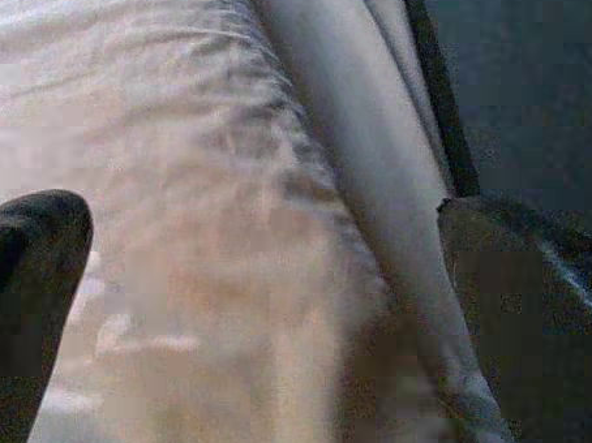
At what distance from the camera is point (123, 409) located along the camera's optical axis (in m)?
0.154

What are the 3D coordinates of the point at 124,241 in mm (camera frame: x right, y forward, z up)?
(-63, 187, -8)

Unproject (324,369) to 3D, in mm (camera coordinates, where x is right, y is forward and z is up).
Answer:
(8, 160, -44)

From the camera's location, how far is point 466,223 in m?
0.098

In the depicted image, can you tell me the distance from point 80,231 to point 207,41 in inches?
7.23

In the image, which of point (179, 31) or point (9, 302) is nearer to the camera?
point (9, 302)

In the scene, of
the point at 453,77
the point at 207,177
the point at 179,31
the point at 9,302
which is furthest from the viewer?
the point at 453,77

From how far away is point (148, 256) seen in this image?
0.184m

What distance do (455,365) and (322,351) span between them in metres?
0.168

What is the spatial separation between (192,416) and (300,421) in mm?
32

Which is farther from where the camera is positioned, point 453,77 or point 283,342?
point 453,77

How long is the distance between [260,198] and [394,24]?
12.25 inches

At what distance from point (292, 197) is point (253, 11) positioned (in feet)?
0.526

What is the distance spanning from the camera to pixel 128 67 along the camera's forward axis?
0.790 ft

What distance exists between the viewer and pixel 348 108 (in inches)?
15.10

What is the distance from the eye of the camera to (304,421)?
15.1 centimetres

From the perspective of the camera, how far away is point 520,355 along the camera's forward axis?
82mm

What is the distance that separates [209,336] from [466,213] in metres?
0.098

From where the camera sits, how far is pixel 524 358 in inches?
3.19

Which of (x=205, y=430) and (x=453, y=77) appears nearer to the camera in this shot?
(x=205, y=430)

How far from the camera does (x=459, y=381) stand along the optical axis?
0.301m

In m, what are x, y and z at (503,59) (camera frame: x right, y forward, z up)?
(0.114, 0.293, 0.090)

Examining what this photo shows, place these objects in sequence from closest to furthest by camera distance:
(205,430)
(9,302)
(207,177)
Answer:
(9,302) < (205,430) < (207,177)
